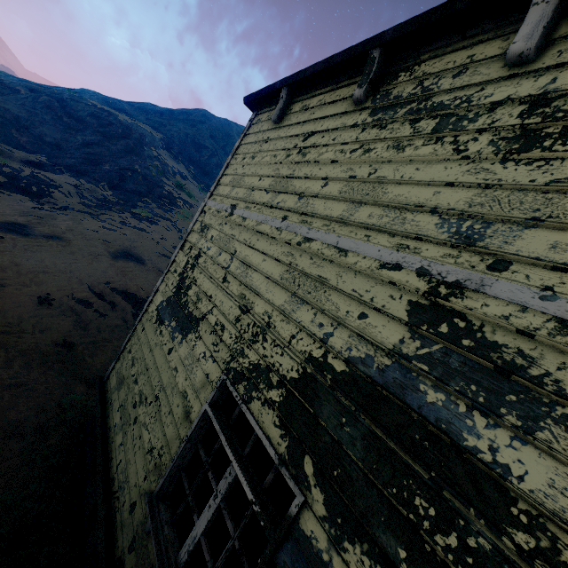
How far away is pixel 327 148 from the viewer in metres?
3.22

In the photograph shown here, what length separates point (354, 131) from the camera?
299 cm

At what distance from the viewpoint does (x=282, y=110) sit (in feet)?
14.4

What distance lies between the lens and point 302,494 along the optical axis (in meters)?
1.81

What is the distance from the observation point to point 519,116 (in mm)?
1806

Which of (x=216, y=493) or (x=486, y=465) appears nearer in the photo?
(x=486, y=465)

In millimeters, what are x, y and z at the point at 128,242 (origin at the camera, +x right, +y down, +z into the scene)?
(-7888, -2090, 14383)

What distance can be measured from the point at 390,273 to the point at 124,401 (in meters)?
4.51

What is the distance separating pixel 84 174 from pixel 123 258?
504 inches

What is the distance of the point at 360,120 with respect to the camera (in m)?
2.97

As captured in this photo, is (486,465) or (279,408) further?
(279,408)

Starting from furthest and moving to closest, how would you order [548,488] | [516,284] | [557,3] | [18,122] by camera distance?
[18,122]
[557,3]
[516,284]
[548,488]

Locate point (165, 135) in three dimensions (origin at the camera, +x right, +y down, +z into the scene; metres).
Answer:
(-14.84, -18.61, 35.56)

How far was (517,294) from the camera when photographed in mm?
1446

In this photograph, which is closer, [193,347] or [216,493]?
[216,493]

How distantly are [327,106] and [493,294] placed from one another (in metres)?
3.18

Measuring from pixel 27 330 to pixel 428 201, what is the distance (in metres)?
9.44

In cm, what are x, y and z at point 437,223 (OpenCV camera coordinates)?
(104, -41, 192)

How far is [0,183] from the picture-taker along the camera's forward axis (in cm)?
1543

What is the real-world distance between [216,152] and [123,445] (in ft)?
136

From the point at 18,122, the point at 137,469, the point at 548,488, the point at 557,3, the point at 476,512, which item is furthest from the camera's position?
the point at 18,122

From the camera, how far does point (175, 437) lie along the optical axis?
3111 mm

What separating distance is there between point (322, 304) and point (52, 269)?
11.0m
